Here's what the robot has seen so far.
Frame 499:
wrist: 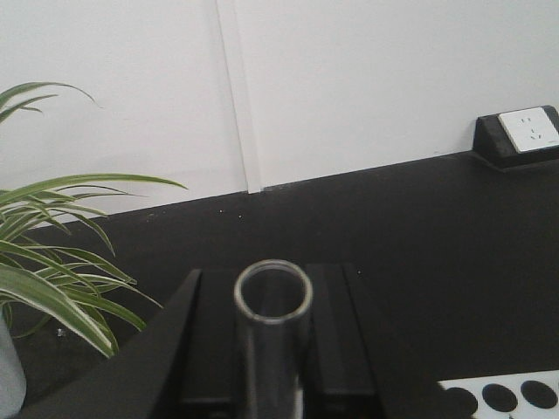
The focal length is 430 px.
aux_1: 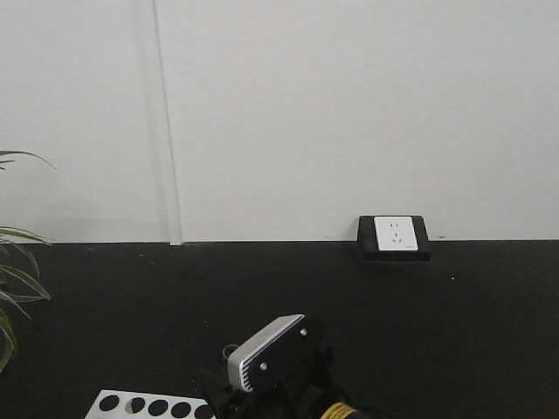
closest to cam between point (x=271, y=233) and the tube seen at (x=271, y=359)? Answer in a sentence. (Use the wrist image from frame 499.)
Measured from the camera, the closer of point (x=271, y=233) and the tube seen at (x=271, y=359) is the tube seen at (x=271, y=359).

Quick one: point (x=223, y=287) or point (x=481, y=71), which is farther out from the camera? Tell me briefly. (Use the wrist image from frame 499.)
For point (x=481, y=71) versus point (x=223, y=287), the deeper object is point (x=481, y=71).

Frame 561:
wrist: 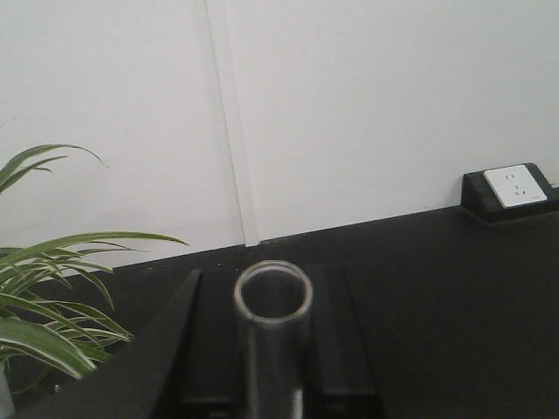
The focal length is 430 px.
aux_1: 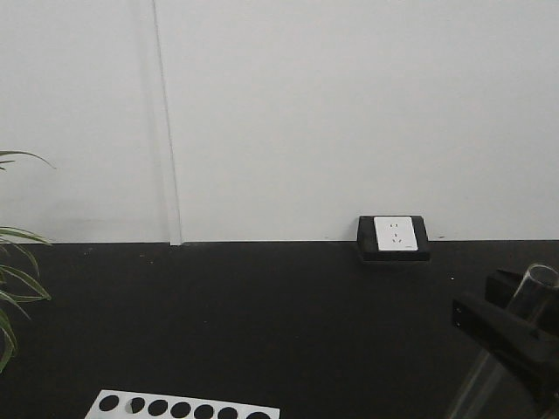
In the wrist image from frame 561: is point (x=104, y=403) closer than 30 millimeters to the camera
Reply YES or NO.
NO

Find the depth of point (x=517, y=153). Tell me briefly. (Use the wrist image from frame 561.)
The camera is separated from point (x=517, y=153) by 870 millimeters.

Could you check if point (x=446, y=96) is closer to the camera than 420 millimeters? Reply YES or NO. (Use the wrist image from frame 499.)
NO

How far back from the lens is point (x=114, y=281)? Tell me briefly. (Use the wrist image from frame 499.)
Point (x=114, y=281) appears at a camera distance of 511 millimeters.

